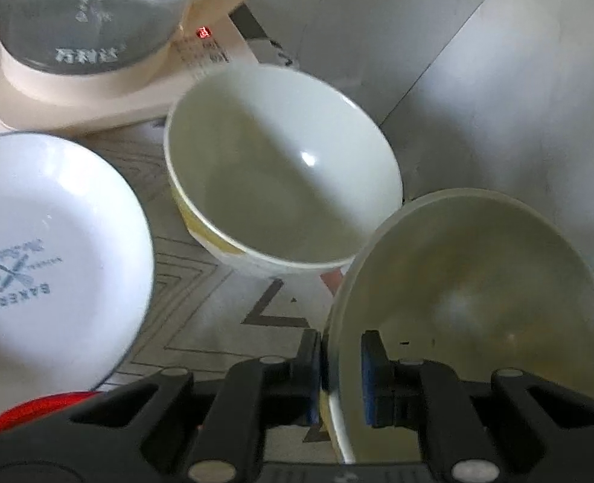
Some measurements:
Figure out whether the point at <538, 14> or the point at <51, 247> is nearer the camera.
point at <51, 247>

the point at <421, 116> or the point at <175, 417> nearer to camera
point at <175, 417>

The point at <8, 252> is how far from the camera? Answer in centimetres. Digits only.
23.8

